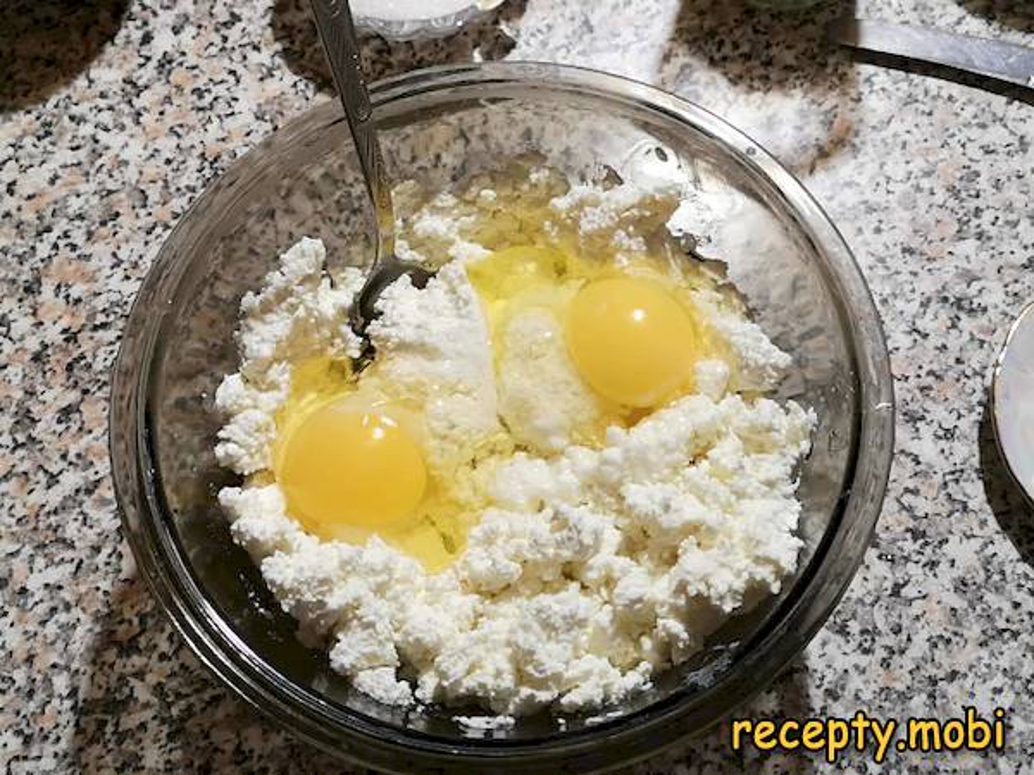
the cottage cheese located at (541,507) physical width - 6 in
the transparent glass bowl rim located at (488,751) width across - 8 in
